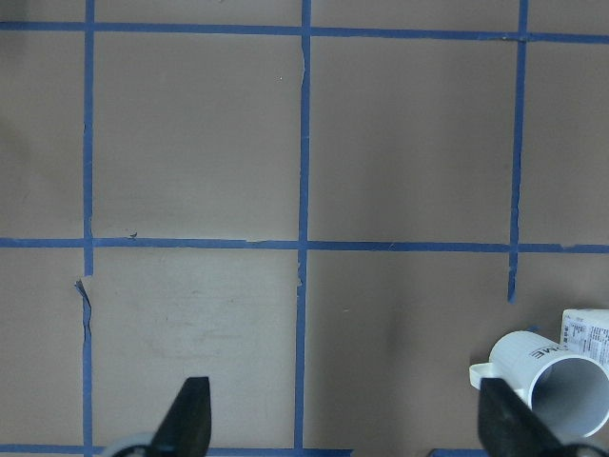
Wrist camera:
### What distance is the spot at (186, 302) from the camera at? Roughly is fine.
49 cm.

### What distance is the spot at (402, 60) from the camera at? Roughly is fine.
49 cm.

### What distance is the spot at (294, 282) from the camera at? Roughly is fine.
49 cm.

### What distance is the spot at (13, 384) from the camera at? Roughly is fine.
49 cm.

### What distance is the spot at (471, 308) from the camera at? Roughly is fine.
50 cm.

